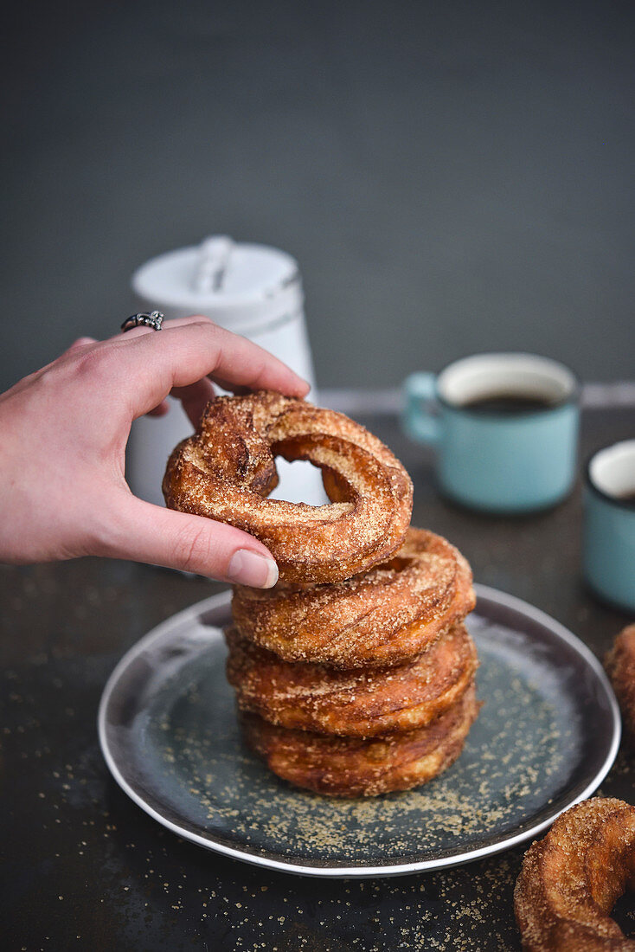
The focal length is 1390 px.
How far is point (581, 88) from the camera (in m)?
0.74
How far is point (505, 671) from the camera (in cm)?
59.1
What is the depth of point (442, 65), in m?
0.73
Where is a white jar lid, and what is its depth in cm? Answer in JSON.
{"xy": [221, 283], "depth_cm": 64.7}
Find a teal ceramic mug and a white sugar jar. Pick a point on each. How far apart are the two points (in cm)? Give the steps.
Teal ceramic mug: at (499, 429), depth ≈ 68.9 cm
White sugar jar: at (240, 310), depth ≈ 63.2 cm
Offset across the image ≈ 13.6 cm
Depth offset = 68.9 - 63.2 = 5.7 cm
Distance = √(offset across the image² + depth offset²) = √(13.6² + 5.7²) = 14.7 cm
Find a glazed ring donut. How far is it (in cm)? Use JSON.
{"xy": [285, 525], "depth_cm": 48.8}
